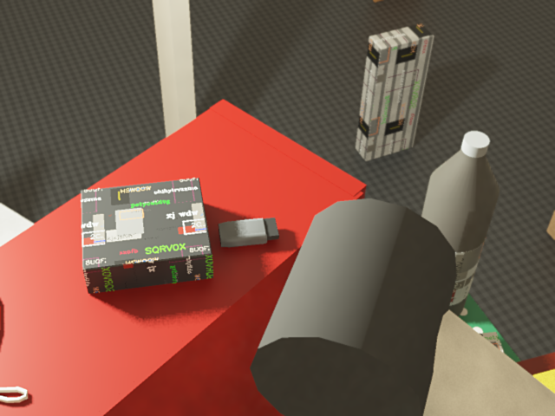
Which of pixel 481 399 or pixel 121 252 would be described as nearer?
pixel 481 399

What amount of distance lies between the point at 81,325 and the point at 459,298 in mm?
701

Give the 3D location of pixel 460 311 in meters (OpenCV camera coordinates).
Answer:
(0.262, 0.149, 1.164)

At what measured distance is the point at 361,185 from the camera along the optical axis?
64.4 centimetres

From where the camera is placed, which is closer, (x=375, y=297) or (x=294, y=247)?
(x=375, y=297)

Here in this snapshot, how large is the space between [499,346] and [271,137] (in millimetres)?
531

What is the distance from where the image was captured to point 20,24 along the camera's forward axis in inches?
129.43

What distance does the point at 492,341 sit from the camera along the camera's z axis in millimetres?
1058

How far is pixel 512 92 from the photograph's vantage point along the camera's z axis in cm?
305.4

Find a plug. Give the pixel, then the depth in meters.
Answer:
(247, 232), 0.593 meters

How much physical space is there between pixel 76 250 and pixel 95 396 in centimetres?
12.4

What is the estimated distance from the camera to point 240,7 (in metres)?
3.415

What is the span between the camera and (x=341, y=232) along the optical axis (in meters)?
0.390

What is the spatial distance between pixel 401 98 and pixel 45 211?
3.928ft

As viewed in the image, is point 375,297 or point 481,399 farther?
point 481,399

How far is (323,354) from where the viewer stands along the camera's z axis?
350 millimetres

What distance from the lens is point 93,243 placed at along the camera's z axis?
56.0 cm

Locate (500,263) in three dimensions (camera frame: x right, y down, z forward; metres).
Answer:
(0.679, 0.170, 2.463)
